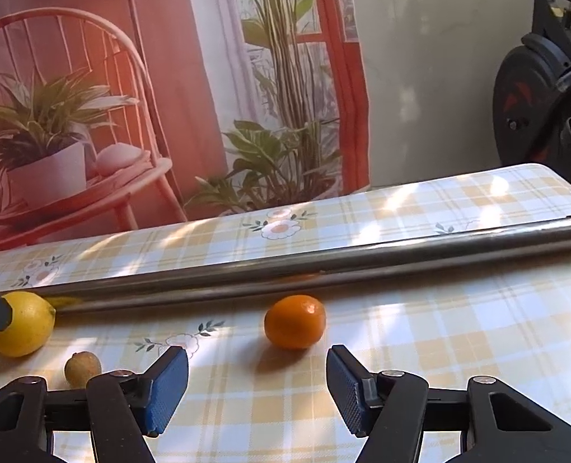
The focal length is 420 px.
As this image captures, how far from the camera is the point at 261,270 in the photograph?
0.309 m

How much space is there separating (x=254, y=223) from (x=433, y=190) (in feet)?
0.630

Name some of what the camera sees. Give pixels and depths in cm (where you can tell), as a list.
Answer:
- orange (295, 321): 25.5 cm
- lemon (20, 324)

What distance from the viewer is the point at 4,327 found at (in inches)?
7.28

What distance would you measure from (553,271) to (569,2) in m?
0.846

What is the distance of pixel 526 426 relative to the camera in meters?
0.068

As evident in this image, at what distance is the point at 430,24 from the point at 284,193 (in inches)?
30.90

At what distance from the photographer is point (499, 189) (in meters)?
0.405

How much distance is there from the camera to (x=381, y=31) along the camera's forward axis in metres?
1.178

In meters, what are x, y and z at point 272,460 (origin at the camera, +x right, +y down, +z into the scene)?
(-0.006, 0.123, 0.201)

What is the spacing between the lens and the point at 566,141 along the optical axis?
1.951 feet

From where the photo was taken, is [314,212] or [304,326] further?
[314,212]

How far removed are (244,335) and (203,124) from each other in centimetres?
56.5

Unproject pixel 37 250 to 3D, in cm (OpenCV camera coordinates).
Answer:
(-31.5, 2.1, 46.6)

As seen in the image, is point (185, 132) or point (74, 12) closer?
point (74, 12)

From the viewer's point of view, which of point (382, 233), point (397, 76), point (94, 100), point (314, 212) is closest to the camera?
point (382, 233)

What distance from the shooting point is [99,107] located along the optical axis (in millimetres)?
633

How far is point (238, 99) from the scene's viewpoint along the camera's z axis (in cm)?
78.3
